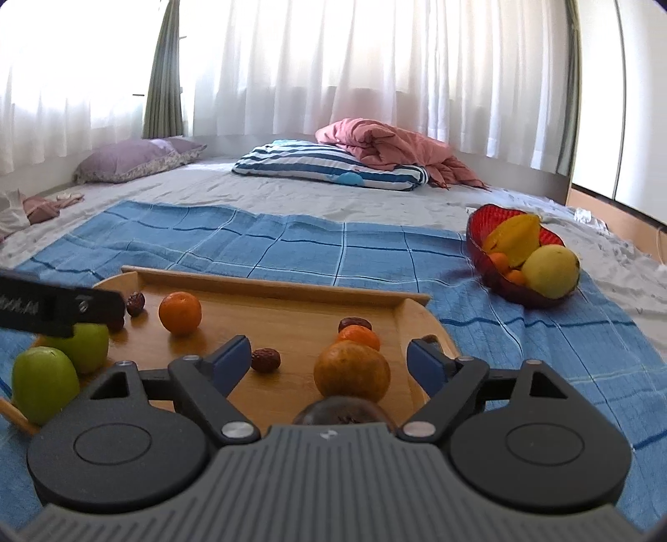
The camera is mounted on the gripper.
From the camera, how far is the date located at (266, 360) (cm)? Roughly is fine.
23 centimeters

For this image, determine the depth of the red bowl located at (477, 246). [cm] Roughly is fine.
42 centimeters

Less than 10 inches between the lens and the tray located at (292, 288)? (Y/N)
N

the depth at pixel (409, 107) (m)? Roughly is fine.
1.42 meters

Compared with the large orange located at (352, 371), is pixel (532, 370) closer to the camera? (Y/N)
Y

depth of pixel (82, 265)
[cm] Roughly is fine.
36 centimeters

